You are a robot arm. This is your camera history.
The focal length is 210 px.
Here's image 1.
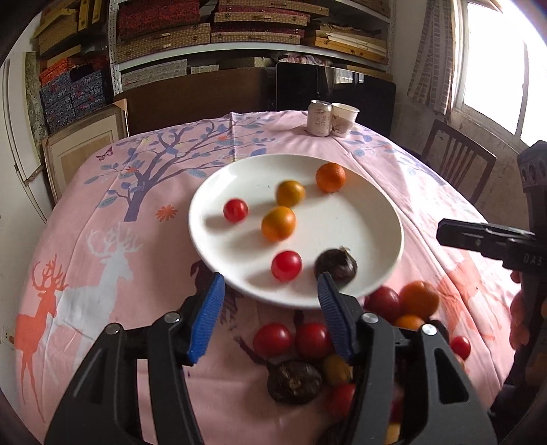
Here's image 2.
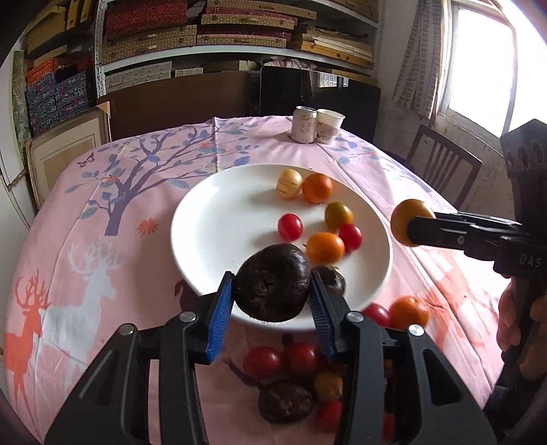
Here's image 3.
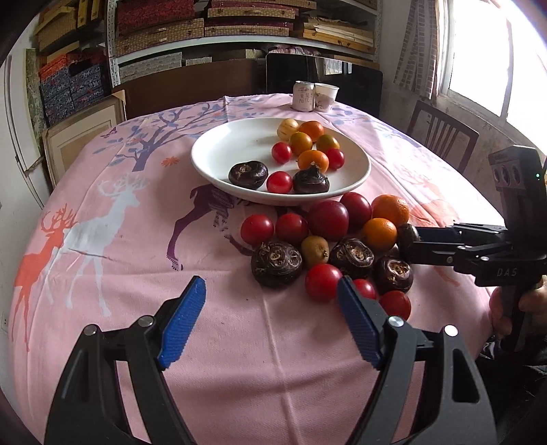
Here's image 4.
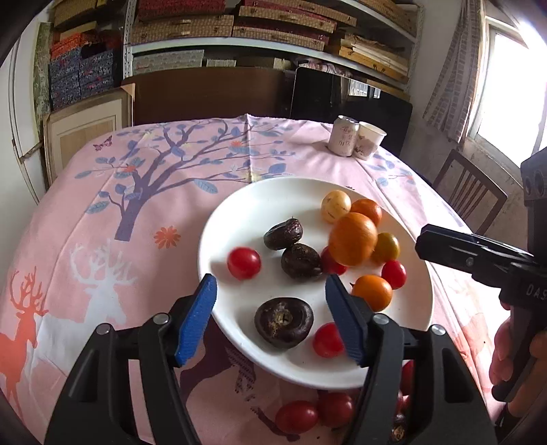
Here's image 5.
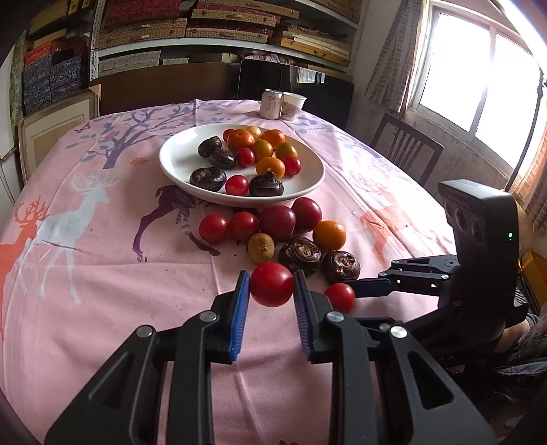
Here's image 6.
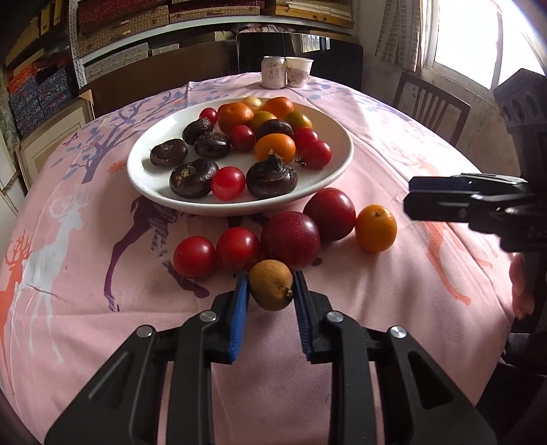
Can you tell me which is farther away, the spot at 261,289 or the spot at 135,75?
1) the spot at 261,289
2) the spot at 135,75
2
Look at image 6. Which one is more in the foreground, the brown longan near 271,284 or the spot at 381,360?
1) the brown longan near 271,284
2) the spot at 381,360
2
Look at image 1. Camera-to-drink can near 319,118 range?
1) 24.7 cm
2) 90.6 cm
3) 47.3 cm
3
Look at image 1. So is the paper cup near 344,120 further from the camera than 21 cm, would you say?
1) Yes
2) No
1
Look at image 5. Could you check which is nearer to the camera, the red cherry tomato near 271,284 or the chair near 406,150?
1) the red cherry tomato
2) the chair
1
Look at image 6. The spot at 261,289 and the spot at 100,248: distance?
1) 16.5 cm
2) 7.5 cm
1
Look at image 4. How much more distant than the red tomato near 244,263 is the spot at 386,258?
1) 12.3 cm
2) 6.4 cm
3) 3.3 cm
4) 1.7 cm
3
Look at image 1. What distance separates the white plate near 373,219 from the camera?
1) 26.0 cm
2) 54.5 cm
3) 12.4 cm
1
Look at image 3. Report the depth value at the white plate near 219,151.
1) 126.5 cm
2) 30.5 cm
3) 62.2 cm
2
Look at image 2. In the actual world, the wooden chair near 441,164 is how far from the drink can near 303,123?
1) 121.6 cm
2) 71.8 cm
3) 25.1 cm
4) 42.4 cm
2
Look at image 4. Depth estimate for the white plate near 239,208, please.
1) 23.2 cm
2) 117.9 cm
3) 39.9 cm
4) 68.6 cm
1
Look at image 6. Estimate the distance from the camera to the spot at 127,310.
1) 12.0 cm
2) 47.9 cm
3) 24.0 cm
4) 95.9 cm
1
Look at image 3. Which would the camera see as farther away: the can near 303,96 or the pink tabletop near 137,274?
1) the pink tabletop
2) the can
2
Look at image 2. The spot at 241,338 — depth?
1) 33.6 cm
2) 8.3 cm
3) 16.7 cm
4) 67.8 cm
3
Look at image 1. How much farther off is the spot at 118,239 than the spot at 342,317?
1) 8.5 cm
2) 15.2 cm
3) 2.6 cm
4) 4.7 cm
2
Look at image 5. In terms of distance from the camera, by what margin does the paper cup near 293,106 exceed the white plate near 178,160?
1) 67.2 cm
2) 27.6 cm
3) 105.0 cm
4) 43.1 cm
2
